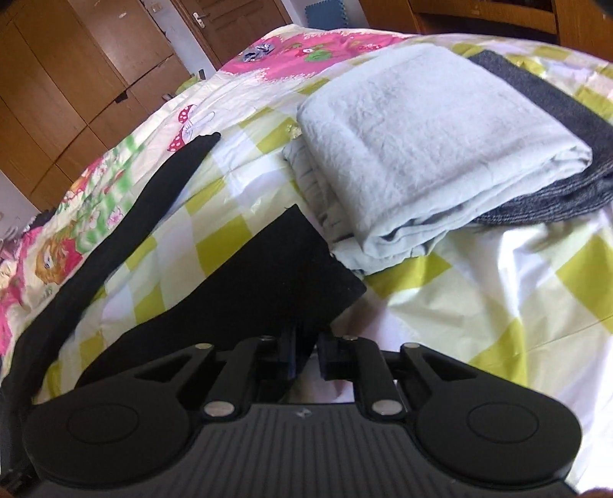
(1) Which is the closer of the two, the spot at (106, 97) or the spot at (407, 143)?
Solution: The spot at (407, 143) is nearer.
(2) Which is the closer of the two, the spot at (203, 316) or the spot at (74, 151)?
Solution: The spot at (203, 316) is nearer.
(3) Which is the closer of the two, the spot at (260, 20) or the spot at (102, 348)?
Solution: The spot at (102, 348) is nearer.
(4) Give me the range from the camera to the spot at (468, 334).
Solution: It's 125 millimeters away.
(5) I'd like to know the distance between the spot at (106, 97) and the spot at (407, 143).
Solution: Looks like 2213 millimeters.
